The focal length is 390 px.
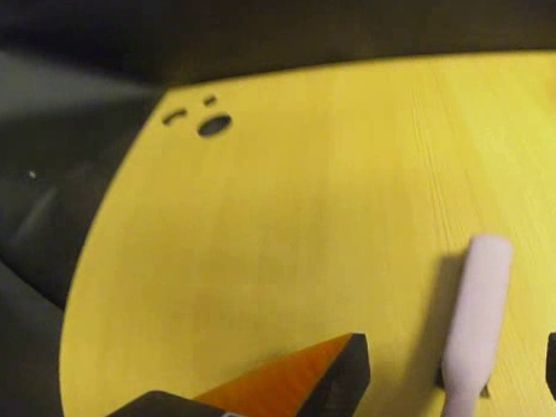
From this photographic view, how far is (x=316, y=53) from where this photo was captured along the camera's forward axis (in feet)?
1.45

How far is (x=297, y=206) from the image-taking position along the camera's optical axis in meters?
0.34

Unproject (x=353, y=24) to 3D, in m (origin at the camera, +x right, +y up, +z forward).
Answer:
(0.071, 0.238, 0.393)

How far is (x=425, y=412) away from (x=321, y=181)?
236 millimetres

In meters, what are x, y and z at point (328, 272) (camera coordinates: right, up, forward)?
(0.037, -0.057, 0.297)

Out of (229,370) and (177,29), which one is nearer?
(229,370)

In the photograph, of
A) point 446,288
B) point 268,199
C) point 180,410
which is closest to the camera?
point 180,410

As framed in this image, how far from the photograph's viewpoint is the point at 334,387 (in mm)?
112

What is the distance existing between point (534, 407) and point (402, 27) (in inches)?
17.58

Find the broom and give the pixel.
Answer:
(468,351)

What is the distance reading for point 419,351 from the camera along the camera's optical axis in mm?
233

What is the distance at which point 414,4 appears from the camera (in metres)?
0.35

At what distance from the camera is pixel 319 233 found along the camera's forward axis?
0.32 metres

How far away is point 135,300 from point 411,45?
442mm

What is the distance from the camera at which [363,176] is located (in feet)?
1.12

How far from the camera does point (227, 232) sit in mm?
356

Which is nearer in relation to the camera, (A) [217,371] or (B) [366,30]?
(A) [217,371]

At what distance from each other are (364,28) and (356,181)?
217 millimetres
